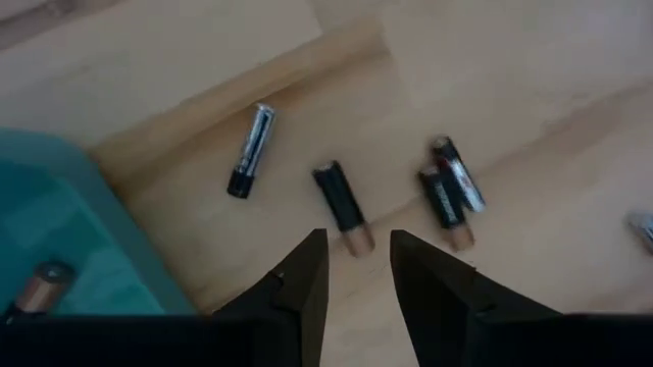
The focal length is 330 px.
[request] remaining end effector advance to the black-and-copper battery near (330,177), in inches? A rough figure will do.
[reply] 2
